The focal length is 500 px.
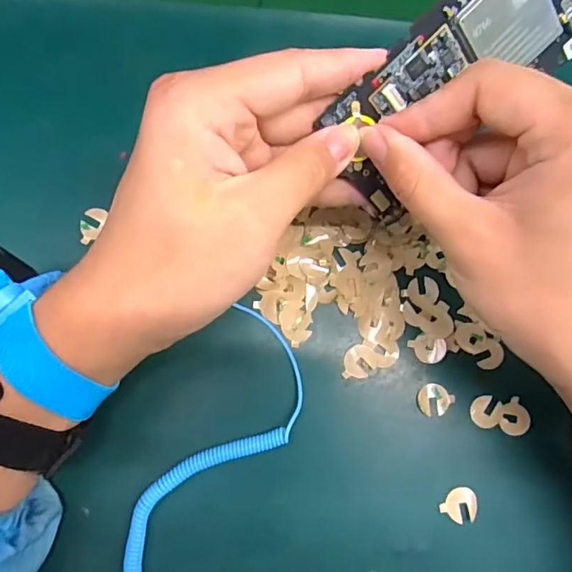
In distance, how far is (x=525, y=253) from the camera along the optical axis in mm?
178

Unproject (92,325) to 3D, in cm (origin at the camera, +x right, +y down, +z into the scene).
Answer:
(-7.1, 1.5, 19.0)

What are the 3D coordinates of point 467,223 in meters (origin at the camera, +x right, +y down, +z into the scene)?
(0.070, -0.024, 0.189)

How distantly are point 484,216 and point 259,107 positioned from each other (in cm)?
9.4

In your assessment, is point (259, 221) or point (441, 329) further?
point (441, 329)

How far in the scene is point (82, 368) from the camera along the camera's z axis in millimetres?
196

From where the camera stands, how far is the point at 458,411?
0.895 feet

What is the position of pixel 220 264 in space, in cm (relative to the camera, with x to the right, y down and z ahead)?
(-2.4, -0.8, 18.4)

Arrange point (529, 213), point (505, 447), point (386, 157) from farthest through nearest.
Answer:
point (505, 447) → point (386, 157) → point (529, 213)

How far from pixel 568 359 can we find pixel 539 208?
0.191ft

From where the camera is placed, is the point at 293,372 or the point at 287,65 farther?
the point at 293,372

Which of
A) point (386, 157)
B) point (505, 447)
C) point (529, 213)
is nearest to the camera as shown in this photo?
point (529, 213)

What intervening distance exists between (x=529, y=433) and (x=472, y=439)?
0.031 meters

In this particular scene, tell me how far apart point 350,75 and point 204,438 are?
195mm

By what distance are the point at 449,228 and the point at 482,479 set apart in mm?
152

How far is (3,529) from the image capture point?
0.714 ft

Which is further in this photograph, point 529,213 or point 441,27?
point 441,27

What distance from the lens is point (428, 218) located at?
199mm

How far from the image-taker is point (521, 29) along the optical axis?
0.705ft

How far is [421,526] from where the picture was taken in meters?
0.261

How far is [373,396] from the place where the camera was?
27.3 centimetres

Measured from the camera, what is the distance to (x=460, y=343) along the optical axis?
27.6 centimetres
